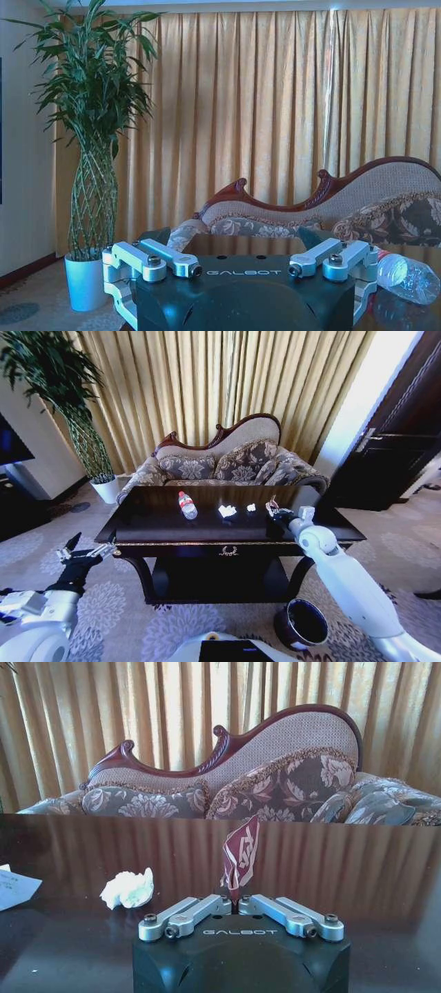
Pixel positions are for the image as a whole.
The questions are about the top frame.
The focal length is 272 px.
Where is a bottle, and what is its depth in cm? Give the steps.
Position in the image: (408, 278)
Edge pixels: (401, 298), (416, 260)
Size in the image = sqrt((416 - 401)**2 + (298 - 260)**2) = 41 px
Real size ~ 6.3 cm
Distance from the camera = focal length * real size / size in the image = 272 * 6.3 / 41 = 41.8 cm
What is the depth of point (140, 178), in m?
2.537
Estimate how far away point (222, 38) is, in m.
2.441
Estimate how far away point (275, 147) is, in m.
2.424
